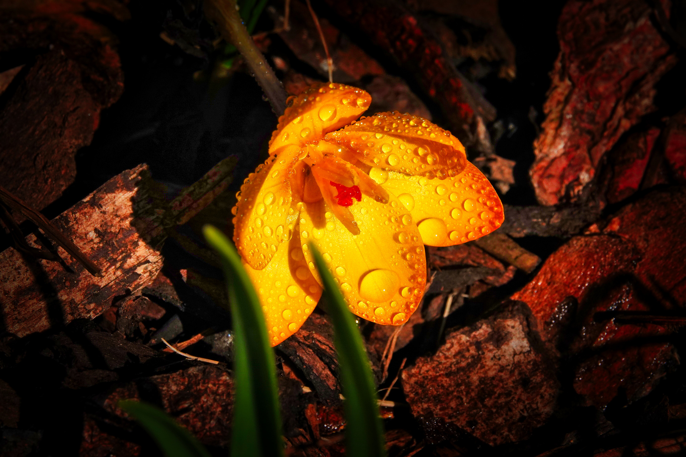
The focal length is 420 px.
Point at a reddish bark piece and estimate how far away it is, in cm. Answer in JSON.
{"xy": [485, 380], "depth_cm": 8.1}
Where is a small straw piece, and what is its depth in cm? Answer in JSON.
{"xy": [188, 354], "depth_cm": 8.1}
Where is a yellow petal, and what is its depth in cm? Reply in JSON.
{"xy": [402, 144], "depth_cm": 7.0}
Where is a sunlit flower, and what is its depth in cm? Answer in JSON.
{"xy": [354, 207], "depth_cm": 7.5}
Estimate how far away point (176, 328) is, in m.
0.09
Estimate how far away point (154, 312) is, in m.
0.09
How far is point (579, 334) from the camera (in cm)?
8.9
